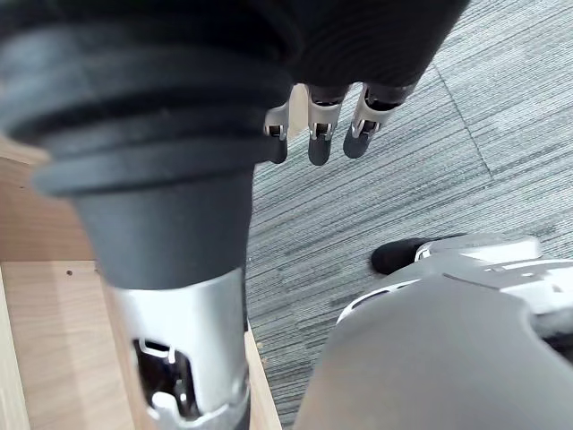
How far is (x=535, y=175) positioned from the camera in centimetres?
48.0

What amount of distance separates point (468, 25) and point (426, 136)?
246mm

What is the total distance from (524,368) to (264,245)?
0.60m

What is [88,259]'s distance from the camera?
66.0 centimetres

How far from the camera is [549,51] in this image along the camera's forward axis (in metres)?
0.49

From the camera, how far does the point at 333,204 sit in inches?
23.91

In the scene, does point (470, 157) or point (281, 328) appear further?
point (281, 328)

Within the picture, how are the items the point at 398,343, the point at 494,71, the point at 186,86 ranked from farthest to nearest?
the point at 494,71, the point at 398,343, the point at 186,86

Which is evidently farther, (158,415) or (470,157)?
(470,157)

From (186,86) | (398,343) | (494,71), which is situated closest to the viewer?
(186,86)

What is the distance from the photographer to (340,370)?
9.6 centimetres

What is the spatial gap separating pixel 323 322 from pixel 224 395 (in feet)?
1.85

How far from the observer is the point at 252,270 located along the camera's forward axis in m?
0.67

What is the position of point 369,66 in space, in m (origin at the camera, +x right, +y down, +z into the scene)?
(0.025, -0.044, 0.075)

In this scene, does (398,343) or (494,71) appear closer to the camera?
(398,343)

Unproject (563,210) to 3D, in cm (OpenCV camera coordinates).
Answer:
(49.8, -2.5, 46.0)

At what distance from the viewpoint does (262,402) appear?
0.59 metres

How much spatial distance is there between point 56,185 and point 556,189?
679 mm

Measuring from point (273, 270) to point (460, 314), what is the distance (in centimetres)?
56.2

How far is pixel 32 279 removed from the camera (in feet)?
1.86

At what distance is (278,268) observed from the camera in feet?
2.10

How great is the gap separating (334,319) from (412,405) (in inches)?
21.60

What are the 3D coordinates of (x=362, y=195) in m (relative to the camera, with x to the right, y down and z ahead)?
(0.182, -0.064, 0.586)
